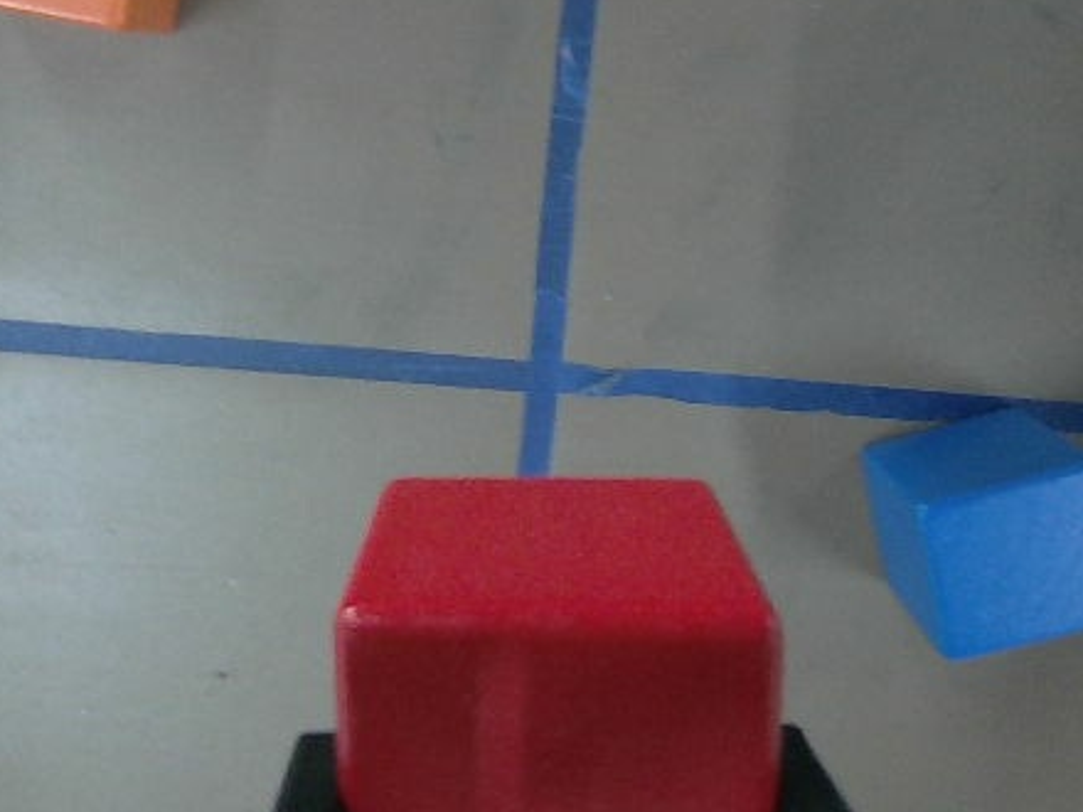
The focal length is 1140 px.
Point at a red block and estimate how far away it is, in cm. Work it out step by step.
Position in the image: (557, 648)
Edge pixels: (340, 724), (779, 724)
Size in pixels = 779 - 340 = 439 px
True size: about 5.0 cm
Depth = focal length * true size / size in pixels = 1140 * 5.0 / 439 = 13.0 cm
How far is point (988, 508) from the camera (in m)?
0.30
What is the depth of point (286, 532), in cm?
36.2
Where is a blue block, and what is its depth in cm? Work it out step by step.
Position in the image: (988, 508)
Edge pixels: (969, 422), (1025, 644)
Size in pixels = sqrt((1025 - 969)^2 + (644 - 422)^2) = 229 px
True size: about 6.5 cm
Depth = focal length * true size / size in pixels = 1140 * 6.5 / 229 = 32.4 cm
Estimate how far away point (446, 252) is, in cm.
33.8
